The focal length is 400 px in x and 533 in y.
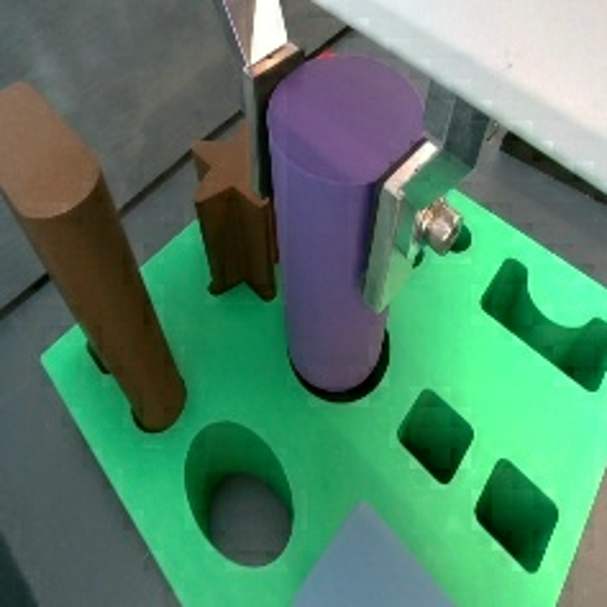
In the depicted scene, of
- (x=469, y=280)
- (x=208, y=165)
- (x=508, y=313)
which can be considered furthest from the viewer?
(x=508, y=313)

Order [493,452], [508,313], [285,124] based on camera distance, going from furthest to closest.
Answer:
[508,313] → [493,452] → [285,124]

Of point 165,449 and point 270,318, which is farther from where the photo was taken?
point 270,318

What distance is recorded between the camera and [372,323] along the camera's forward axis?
0.168m

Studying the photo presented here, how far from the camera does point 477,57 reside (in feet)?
0.219

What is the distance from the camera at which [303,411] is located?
19.0cm

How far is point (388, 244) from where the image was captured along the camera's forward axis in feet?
0.397

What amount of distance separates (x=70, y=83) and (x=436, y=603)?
0.349 meters

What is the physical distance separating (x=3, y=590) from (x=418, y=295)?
0.236 m

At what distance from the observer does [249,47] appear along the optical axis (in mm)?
134

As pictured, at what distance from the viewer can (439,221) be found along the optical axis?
0.376 ft

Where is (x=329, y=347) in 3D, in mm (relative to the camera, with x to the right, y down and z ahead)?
(11, 14, 172)

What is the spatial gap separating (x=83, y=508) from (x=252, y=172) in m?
0.174

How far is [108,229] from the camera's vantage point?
0.122 meters

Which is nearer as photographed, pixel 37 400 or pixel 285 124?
pixel 285 124

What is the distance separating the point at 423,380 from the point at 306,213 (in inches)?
3.95

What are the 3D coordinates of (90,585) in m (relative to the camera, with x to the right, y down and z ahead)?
(-0.109, 0.108, 0.201)

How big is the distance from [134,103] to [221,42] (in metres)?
0.098

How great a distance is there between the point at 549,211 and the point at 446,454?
0.204 metres

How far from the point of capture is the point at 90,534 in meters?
0.213

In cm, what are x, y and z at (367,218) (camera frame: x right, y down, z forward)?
(2.0, -2.0, 12.8)

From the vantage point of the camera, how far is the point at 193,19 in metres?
0.362

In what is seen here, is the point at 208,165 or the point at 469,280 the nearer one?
the point at 208,165
